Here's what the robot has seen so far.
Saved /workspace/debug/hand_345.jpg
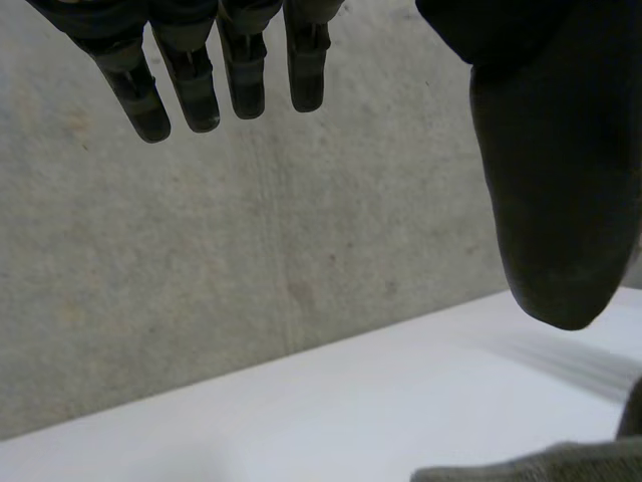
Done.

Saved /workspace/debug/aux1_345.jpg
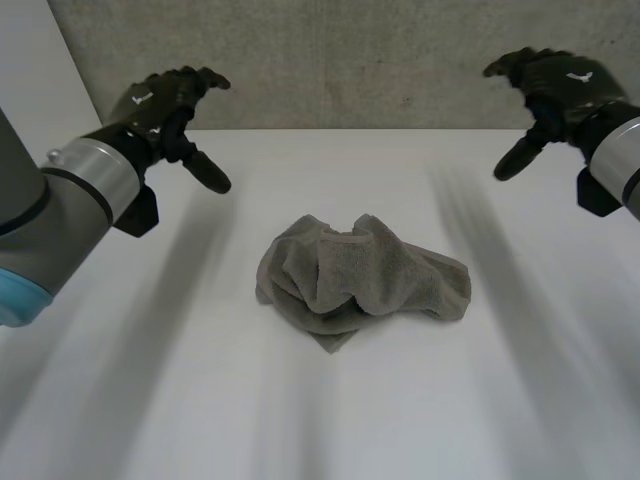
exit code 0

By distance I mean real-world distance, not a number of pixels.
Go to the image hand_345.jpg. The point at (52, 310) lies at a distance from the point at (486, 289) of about 786 millimeters.
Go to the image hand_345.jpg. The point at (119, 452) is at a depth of 455 millimeters.
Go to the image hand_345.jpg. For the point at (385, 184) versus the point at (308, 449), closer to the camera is the point at (308, 449).
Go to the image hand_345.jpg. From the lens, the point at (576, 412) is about 468 millimeters away.
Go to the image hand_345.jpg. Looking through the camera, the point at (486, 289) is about 844 millimeters away.
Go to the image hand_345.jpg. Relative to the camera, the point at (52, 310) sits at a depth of 539 millimeters.
